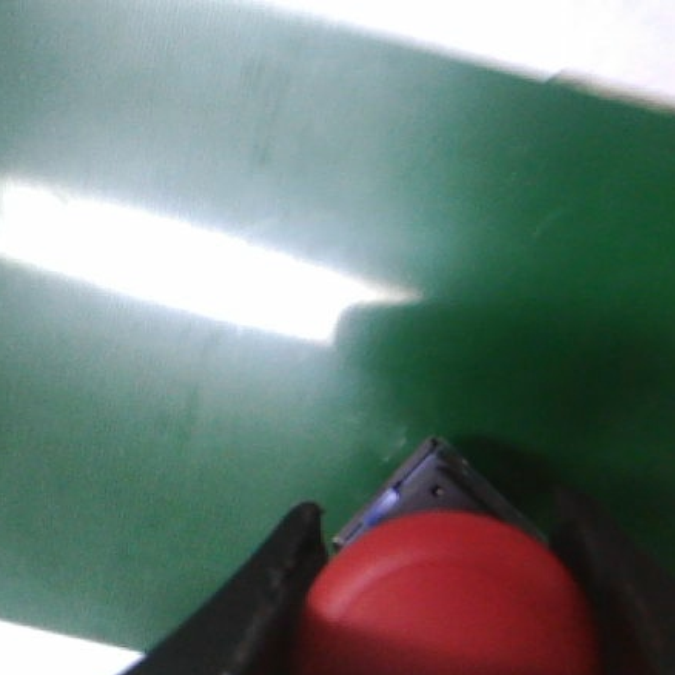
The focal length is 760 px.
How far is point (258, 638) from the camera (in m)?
0.078
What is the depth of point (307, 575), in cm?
9.4
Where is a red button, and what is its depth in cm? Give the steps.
Pixel: (449, 631)
Opposite edges: (299, 625), (594, 625)
Size in pixels = 594 - 299 = 295 px
Physical size: about 3.4 cm
Distance = focal length * physical size / size in pixels = 760 * 3.4 / 295 = 8.8 cm
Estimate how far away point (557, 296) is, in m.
0.175
